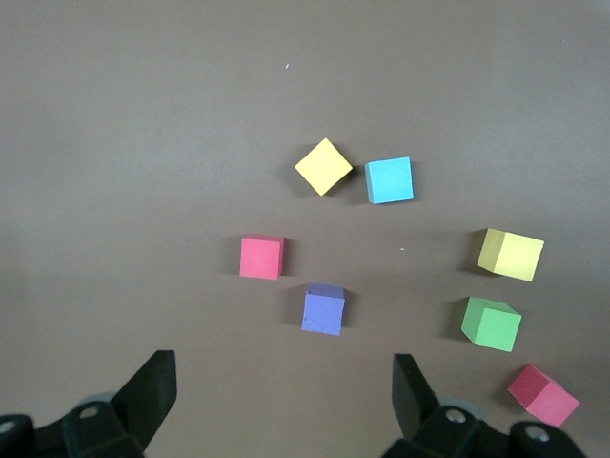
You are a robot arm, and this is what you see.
1. What is the distance between the camera and the spot at (265,210), in centimeters?
Looks like 61.4 cm.
2. depth from camera for the spot at (117,227)
[centimeters]
It's 63.0 cm away.
3. Find the distance between the spot at (477,333) and the spot at (387,299). [centimeters]
Best guess: 14.6 cm.
